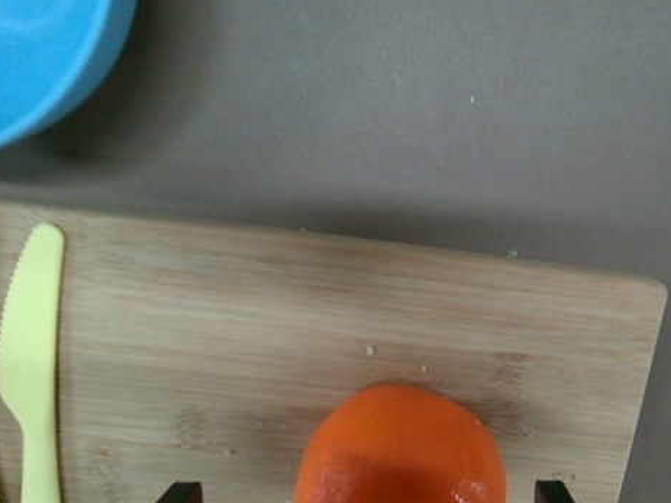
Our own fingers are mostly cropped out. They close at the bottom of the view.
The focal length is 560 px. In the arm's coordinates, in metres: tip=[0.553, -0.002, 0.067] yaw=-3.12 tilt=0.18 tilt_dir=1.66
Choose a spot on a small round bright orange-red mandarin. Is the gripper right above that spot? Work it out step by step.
Small round bright orange-red mandarin: pixel (402, 495)
Where the gripper would land: (372, 471)
Offset right in the picture ≈ 0.009 m
Offset up in the picture ≈ -0.006 m
Picture right, in the arm's axes = (cos(yaw), sin(yaw)) = (cos(-3.12), sin(-3.12)) = (-1.000, -0.022)
Picture up, in the arm's axes = (-sin(yaw), cos(yaw)) = (0.022, -1.000)
Move = offset right × picture right + offset up × picture up = 0.009 × (-1.000, -0.022) + (-0.006) × (0.022, -1.000) = (-0.009, 0.006) m
Target = tip + move = (0.553, -0.002) + (-0.009, 0.006) = (0.544, 0.004) m
Length of the move = √((-0.009)² + 0.006²) = 0.011 m
Lined up (within 0.02 m)? 0.011 < 0.02, so yes
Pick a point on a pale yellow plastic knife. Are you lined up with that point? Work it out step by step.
Pale yellow plastic knife: pixel (29, 390)
Where the gripper would land: (372, 471)
Offset right in the picture ≈ -0.134 m
Offset up in the picture ≈ 0.008 m
Picture right, in the arm's axes = (cos(yaw), sin(yaw)) = (cos(-3.12), sin(-3.12)) = (-1.000, -0.022)
Picture up, in the arm's axes = (-sin(yaw), cos(yaw)) = (0.022, -1.000)
Move = offset right × picture right + offset up × picture up = -0.134 × (-1.000, -0.022) + 0.008 × (0.022, -1.000) = (0.134, -0.005) m
Target = tip + move = (0.553, -0.002) + (0.134, -0.005) = (0.687, -0.007) m
Length of the move = √(0.134² + (-0.005)²) = 0.134 m
Lined up (within 0.02 m)? 0.134 ≥ 0.02, so no
